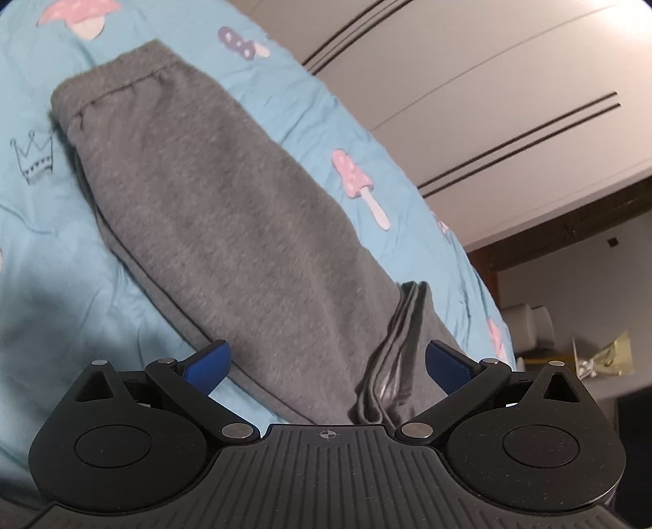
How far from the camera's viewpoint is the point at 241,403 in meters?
0.216

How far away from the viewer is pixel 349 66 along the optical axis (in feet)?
3.524

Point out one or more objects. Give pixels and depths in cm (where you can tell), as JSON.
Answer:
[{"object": "stacked cuffs", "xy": [391, 358], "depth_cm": 35.6}, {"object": "light blue bedsheet", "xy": [61, 252]}, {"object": "waistband", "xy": [109, 87], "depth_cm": 17.8}, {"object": "gray sweatpants", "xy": [228, 211], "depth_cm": 25.6}]

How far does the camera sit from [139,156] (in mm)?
199

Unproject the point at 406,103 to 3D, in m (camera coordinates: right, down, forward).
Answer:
(0.323, -0.720, 1.131)

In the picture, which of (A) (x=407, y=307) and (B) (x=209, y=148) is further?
(A) (x=407, y=307)

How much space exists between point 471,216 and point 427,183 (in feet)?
0.979

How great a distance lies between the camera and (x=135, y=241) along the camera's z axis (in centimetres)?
18.7

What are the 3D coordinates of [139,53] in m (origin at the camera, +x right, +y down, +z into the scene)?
(-0.195, -0.221, 0.197)

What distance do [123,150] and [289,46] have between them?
4.077ft

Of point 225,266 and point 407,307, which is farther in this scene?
point 407,307

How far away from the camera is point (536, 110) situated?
3.031ft

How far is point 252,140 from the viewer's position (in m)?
0.298

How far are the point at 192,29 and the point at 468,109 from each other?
44.73 inches

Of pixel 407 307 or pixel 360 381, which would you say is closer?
pixel 360 381

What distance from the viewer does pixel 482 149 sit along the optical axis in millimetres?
1163

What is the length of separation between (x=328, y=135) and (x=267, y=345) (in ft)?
1.075

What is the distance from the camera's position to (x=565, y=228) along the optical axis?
6.700ft
